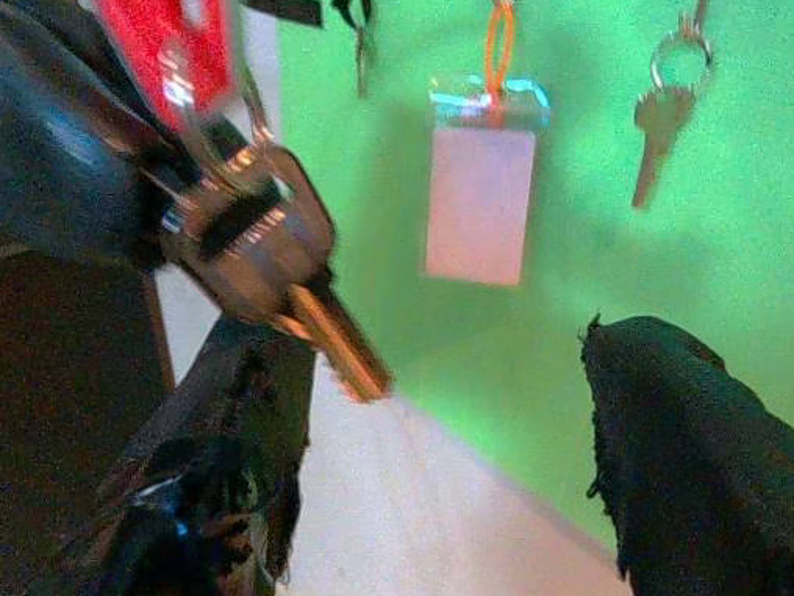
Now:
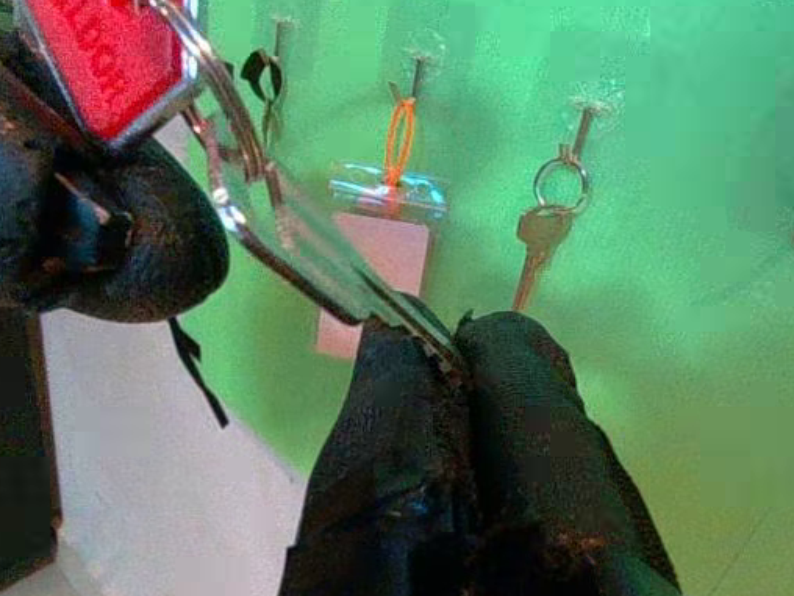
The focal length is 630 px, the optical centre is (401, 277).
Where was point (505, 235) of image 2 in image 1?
[620, 127]
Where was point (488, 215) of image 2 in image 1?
[599, 109]
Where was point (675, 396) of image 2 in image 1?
out of view
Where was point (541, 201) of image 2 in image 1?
[659, 83]
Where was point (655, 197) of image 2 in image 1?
[791, 62]
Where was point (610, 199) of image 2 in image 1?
[737, 72]
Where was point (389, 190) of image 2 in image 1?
[492, 98]
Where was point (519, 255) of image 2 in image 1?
[637, 147]
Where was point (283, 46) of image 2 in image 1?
out of view
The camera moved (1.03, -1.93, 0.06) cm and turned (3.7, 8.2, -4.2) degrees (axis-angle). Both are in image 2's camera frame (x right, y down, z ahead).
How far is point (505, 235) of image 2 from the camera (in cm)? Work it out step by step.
Same point in image 1: (620, 127)
Lens distortion: small
With the camera's turn undone = (620, 127) rotated by (-3.7, -8.2, 4.2) degrees = (529, 187)
Shift in y = 187 − 235 = -48 px
Pixels from centre = 187 − 277 = -90 px
Depth = (focal length × move down − pixels from centre × move ahead) / shift = (630 × (-1.93) − (-90) × 0.06) / (-48) = (-1215.9 − (-5.4)) / (-48) = -1210.5 / (-48) = 25.2 cm
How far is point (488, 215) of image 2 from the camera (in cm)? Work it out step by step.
Same point in image 1: (599, 109)
Lens distortion: small
With the camera's turn undone = (599, 109) rotated by (-3.7, -8.2, 4.2) degrees = (511, 168)
Shift in y = 168 − 215 = -47 px
Pixels from centre = 168 − 277 = -109 px
Depth = (focal length × move down − pixels from centre × move ahead) / shift = (630 × (-1.93) − (-109) × 0.06) / (-47) = (-1215.9 − (-6.54)) / (-47) = -1209.36 / (-47) = 25.7 cm
